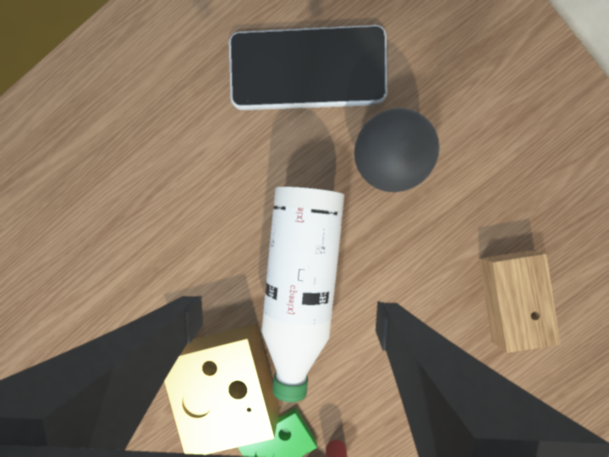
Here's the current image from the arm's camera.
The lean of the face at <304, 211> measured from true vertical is 87°.
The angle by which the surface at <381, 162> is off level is 39°.
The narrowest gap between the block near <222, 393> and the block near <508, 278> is 211 mm.
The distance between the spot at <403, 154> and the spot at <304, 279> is 118 mm.
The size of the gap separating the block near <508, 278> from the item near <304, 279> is 133 mm.
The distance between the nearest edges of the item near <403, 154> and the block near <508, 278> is 93 mm.
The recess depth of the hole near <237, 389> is 25 mm.
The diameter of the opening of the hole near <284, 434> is 13 mm.
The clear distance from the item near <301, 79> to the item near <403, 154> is 24 mm.
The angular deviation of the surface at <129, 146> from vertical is 90°.
